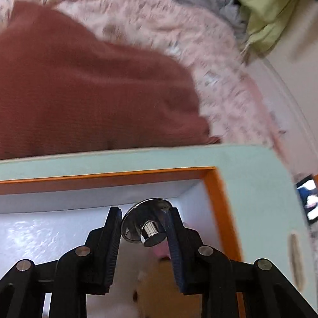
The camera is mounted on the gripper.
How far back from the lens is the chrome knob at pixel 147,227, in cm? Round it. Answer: It's about 12 cm away.
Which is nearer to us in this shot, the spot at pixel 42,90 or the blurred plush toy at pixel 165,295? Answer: The blurred plush toy at pixel 165,295 is nearer the lens.
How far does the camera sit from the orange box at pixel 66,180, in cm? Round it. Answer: Roughly 10 cm.
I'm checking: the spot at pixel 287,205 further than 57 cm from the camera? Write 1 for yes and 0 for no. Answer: 0
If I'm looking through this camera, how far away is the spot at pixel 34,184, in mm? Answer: The spot at pixel 34,184 sits about 97 mm away.
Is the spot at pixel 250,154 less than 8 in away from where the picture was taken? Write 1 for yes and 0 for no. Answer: 0
